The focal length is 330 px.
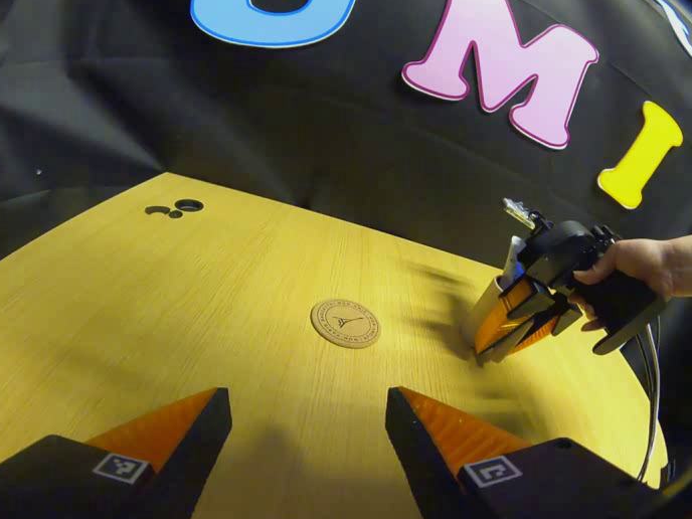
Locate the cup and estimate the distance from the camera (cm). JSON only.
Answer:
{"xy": [487, 306], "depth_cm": 39.3}

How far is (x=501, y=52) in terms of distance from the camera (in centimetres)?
40.2

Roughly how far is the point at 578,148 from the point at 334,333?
627 millimetres

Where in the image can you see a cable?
(655, 400)

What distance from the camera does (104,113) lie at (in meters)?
0.425

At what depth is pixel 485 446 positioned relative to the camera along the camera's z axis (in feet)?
0.299

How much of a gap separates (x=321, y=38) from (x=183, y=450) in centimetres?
56.6

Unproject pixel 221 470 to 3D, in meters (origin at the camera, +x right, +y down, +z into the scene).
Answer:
(-0.083, 0.174, 0.172)

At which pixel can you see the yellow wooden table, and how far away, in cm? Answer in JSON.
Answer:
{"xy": [123, 316], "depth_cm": 26.1}

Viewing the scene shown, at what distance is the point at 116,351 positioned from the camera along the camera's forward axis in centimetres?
22.3

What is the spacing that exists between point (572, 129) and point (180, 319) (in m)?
0.753

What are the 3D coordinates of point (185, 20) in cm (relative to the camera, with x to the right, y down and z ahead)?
(-25.7, -46.3, 34.8)

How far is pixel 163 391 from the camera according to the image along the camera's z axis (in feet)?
0.698

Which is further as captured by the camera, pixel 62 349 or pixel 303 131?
pixel 303 131

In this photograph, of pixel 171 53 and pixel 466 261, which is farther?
pixel 466 261

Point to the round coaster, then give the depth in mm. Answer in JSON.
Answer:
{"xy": [345, 323], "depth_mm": 379}

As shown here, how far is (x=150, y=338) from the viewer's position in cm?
25.4

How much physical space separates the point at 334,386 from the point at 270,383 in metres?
0.062

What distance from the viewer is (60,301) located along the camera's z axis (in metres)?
0.233

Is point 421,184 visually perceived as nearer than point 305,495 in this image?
No

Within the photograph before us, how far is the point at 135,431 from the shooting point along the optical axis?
86 mm
